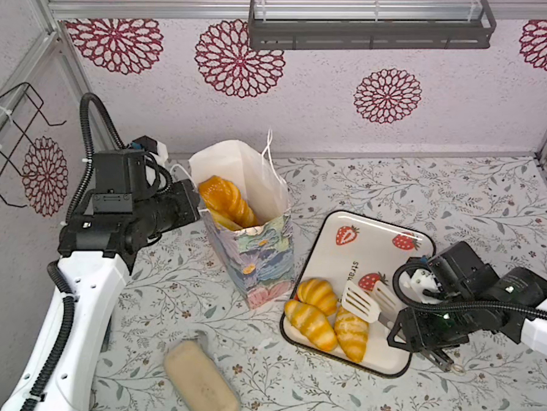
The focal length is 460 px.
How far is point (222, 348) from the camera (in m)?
0.909
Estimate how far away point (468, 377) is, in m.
0.871
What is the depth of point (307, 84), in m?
1.123
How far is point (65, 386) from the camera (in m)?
0.416
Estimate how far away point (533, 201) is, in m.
1.144
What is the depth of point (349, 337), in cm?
88.0
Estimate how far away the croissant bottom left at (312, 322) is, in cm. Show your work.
Opposite edges: (288, 299), (335, 346)
Real size ≈ 13.0 cm
Size in the image = √((335 - 288)² + (346 - 299)²) = 66 px
Depth = focal length · real size / size in the image = 460 · 13.0 / 66 = 90.6 cm
